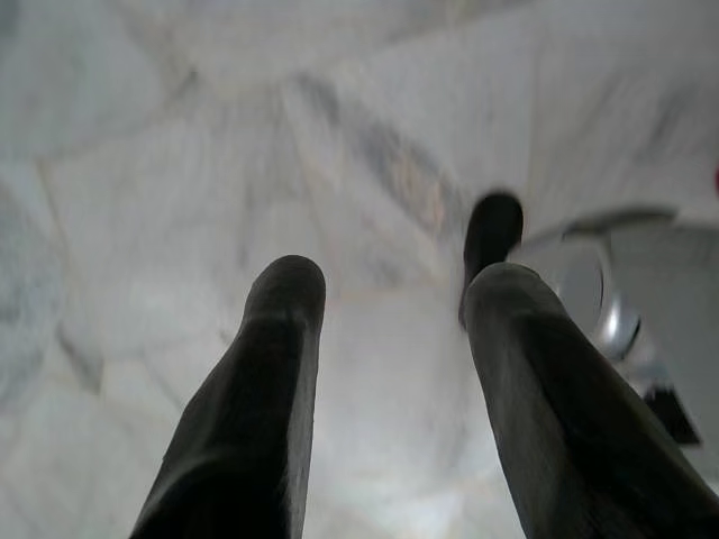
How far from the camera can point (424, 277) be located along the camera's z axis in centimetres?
63.8

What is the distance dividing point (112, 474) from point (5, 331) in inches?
11.21

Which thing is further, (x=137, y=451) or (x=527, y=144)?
(x=137, y=451)

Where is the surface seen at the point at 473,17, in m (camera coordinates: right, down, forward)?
(0.148, -0.335, 0.598)

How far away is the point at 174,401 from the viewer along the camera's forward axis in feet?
2.304

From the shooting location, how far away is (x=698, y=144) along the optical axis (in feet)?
1.927

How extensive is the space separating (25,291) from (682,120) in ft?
3.210

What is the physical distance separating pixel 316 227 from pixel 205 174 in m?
0.181

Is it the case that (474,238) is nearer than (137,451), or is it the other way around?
(474,238)

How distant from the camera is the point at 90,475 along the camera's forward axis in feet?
2.419

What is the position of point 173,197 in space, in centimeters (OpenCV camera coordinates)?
(-27.7, -10.8, 67.0)

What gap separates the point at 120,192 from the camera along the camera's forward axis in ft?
2.224

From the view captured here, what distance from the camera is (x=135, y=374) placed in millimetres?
705

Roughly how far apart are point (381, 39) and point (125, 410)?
0.673 meters

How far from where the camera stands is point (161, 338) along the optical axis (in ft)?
2.278

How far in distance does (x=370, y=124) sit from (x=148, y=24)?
0.352m

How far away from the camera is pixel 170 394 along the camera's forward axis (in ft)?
2.304

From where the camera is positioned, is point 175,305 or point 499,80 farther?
point 175,305

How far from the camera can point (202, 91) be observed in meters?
0.649

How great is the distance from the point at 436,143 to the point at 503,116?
95 mm

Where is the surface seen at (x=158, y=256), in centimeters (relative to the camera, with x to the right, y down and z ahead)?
(-30.4, -2.0, 68.2)
